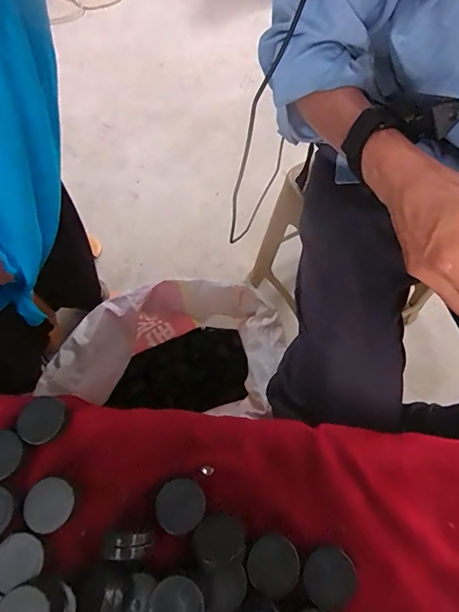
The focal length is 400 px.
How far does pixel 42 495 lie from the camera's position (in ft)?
0.925

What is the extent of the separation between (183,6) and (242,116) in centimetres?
64.7

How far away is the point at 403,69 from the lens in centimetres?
39.2

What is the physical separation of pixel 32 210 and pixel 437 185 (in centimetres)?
30.4

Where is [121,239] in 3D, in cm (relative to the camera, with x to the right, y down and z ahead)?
(-32.3, -20.3, 120.1)

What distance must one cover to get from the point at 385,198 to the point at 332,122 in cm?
9.8

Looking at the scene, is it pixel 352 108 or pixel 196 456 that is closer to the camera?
pixel 196 456

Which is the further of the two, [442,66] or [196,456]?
[442,66]

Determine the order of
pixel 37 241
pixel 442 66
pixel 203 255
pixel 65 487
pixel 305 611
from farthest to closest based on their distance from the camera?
pixel 203 255
pixel 442 66
pixel 37 241
pixel 65 487
pixel 305 611

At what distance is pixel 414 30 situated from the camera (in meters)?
0.363

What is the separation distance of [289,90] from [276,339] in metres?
0.347

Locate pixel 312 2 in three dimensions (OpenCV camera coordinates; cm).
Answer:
(8.1, -29.4, 36.5)

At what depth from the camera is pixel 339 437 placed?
1.003 ft

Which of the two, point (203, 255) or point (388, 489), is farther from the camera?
point (203, 255)

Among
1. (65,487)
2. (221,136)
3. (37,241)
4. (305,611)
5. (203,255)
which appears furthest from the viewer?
(221,136)

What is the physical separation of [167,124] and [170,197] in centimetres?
33.8

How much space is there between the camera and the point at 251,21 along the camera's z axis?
1.474 metres

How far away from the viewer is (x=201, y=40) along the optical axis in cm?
151.5

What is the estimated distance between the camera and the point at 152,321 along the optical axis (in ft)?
2.468

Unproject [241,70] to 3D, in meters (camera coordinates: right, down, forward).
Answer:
(0.047, -0.891, 1.446)

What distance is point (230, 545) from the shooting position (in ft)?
0.885

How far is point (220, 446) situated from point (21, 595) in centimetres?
14.6

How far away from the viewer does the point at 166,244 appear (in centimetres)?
119.7
